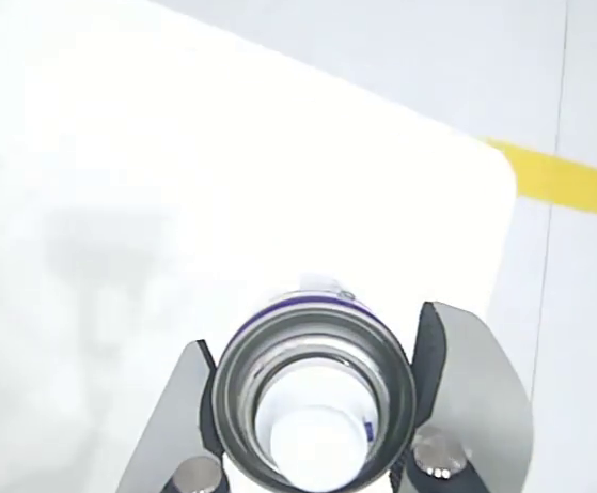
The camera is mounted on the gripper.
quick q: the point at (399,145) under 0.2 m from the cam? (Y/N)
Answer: N
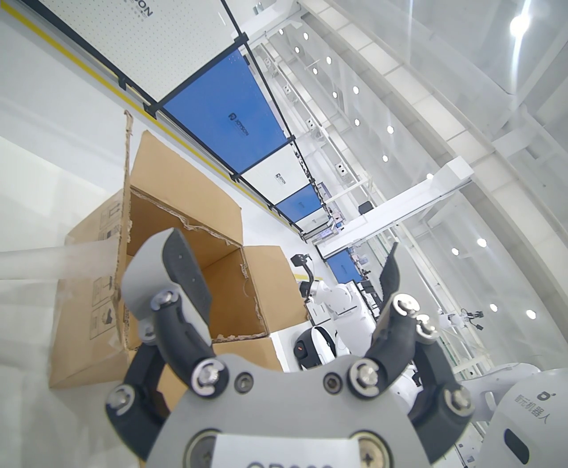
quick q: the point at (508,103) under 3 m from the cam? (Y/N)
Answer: N
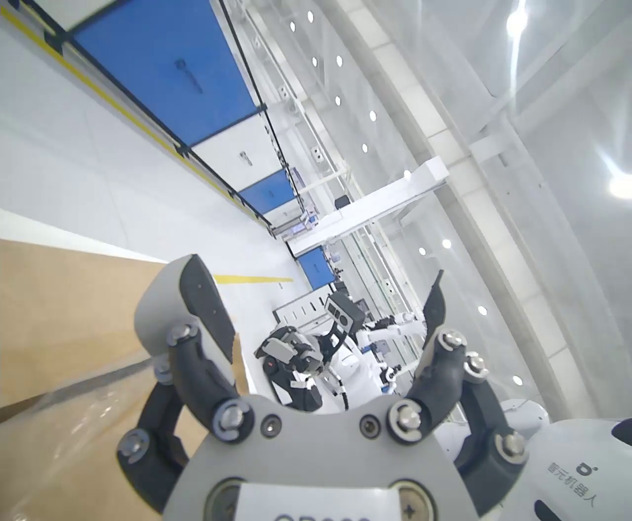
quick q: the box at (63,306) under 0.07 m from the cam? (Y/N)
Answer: N
